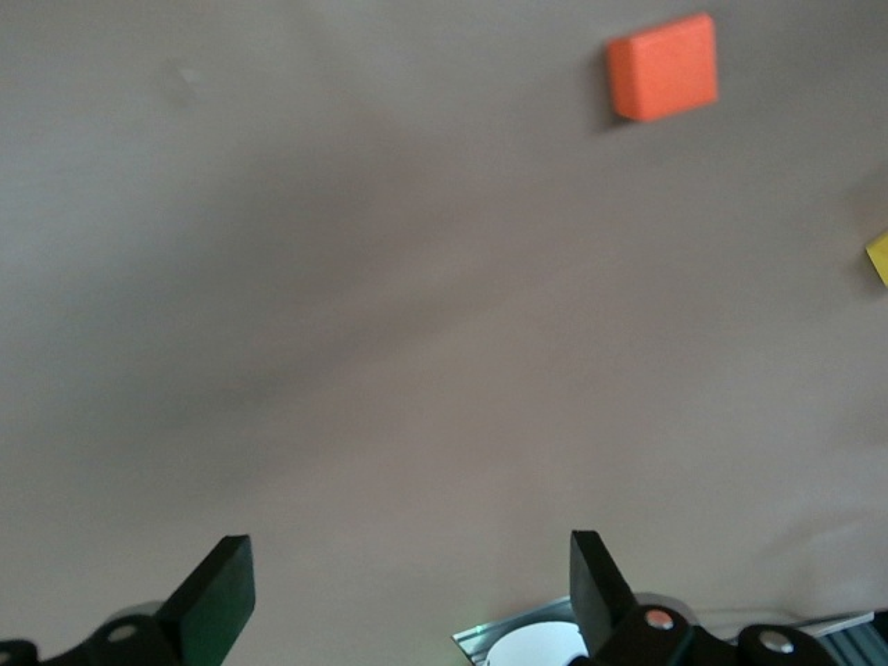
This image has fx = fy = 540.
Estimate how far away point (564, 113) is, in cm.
38.0
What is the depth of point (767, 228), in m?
0.435
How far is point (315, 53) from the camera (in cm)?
34.9
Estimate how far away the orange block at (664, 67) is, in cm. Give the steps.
True span ≈ 5.2 cm
Edges: (652, 27), (677, 111)
Apparent span = sqrt((677 - 652)^2 + (111 - 27)^2) = 88 px
Depth = focal length * true span / apparent span = 540 * 5.2 / 88 = 31.9 cm
